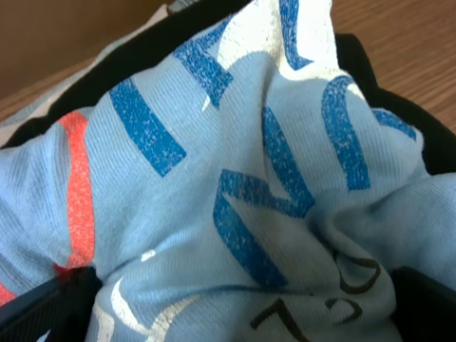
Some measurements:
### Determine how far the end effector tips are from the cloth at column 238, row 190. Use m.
Distance is 0.030m.

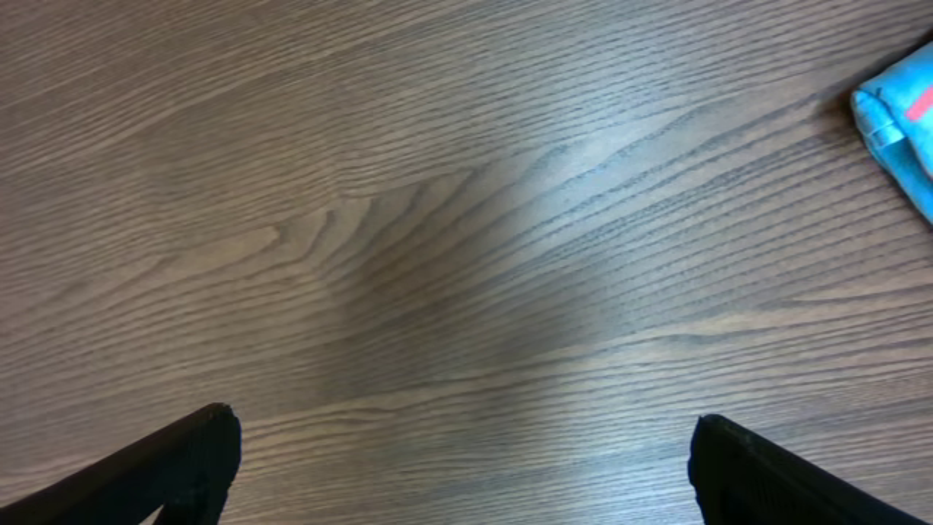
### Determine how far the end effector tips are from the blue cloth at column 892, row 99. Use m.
Distance is 0.271m.

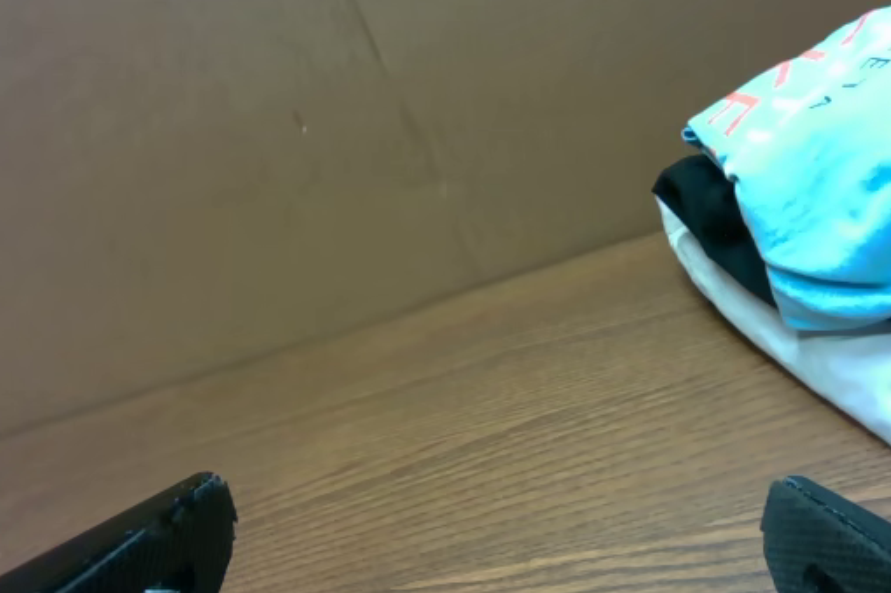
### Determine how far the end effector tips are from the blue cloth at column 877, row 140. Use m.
Distance is 0.267m.

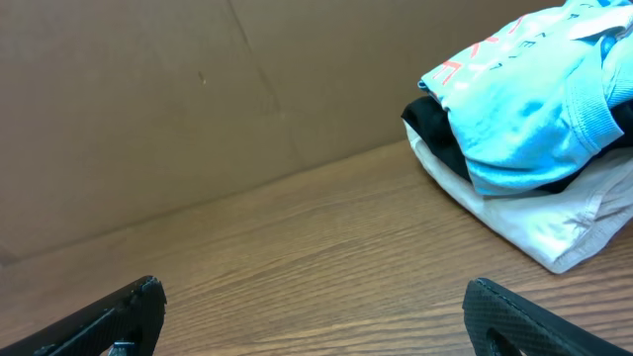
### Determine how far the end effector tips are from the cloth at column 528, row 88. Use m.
Distance is 0.267m.

